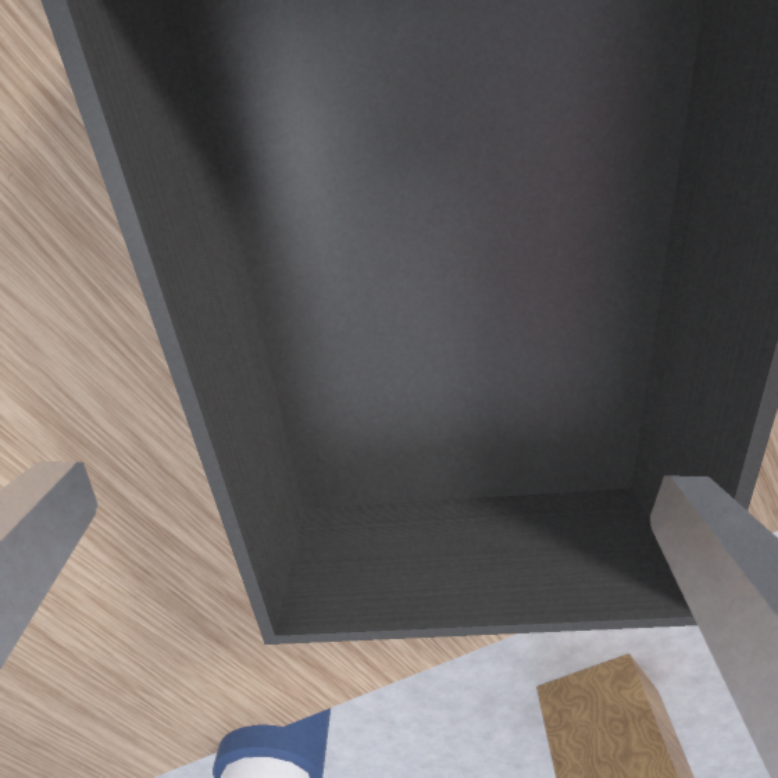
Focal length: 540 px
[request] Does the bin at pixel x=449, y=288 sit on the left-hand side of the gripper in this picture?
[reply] Nope
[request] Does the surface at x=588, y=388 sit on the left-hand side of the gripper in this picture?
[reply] Nope
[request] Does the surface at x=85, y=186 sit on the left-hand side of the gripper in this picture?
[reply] Yep
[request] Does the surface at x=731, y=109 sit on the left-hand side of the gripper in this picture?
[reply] Nope
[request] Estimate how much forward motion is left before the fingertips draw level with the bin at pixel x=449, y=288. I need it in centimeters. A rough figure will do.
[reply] About 16 centimeters
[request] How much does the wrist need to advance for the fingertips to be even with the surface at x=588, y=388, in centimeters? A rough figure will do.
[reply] About 16 centimeters
